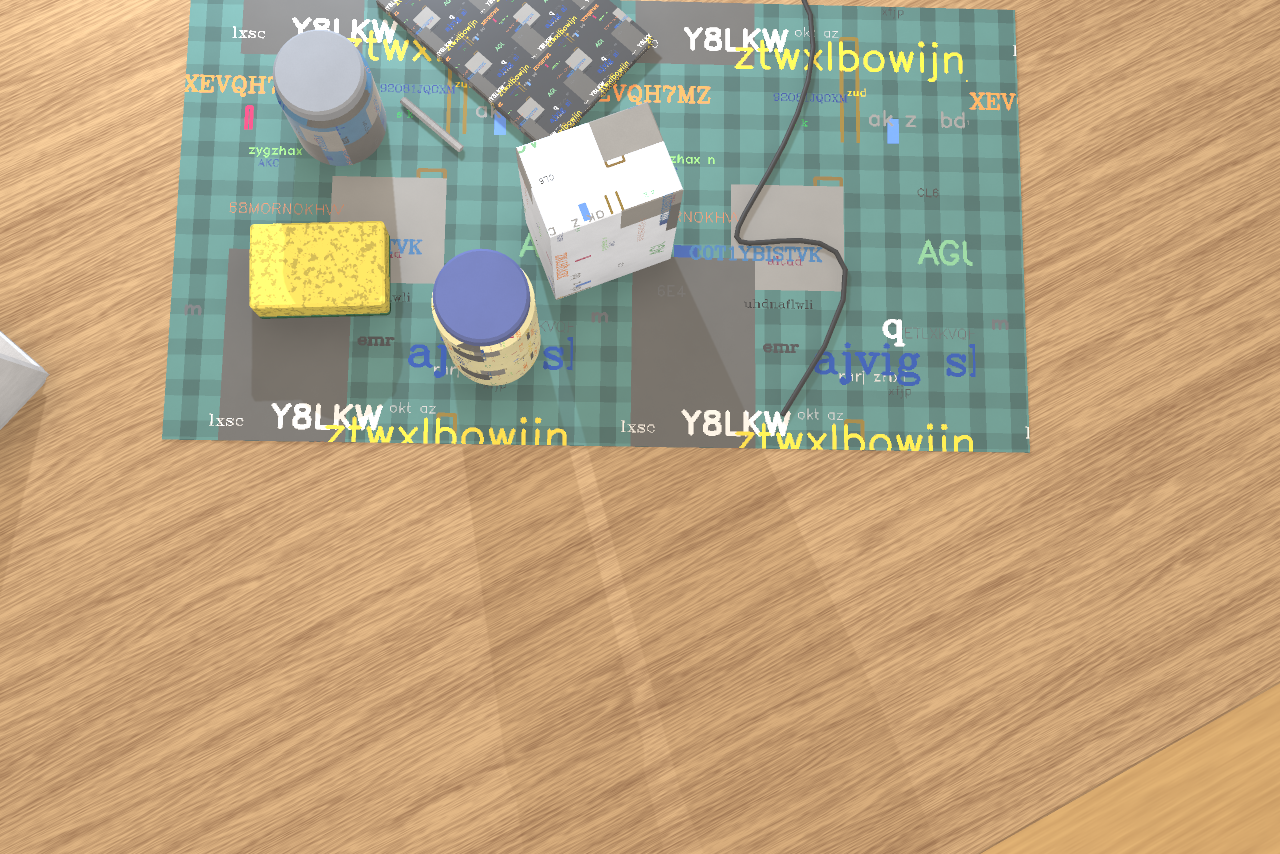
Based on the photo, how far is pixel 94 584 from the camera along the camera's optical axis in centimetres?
106.8

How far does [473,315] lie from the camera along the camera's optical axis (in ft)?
3.173

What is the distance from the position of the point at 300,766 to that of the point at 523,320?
0.363m

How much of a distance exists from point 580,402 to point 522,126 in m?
0.218

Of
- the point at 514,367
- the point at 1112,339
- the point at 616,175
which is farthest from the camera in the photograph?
the point at 1112,339

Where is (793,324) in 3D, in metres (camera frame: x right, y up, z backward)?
(0.117, 0.078, -1.116)

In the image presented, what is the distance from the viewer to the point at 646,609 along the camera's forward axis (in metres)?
1.078

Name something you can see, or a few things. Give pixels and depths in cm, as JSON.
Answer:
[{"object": "jar", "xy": [329, 97], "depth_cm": 102.6}, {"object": "sponge", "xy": [320, 269], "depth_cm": 107.6}]

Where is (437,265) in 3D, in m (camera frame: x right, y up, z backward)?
(-0.154, 0.123, -1.115)

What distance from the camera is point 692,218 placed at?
1.128 meters

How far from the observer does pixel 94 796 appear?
1043 mm

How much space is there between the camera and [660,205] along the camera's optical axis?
0.977 m

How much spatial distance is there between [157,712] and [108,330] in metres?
0.285

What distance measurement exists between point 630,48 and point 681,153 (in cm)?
9.1

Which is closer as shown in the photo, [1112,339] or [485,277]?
[485,277]

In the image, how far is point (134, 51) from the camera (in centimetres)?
113.7

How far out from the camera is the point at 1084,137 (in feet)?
3.774

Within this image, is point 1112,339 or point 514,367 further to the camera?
point 1112,339
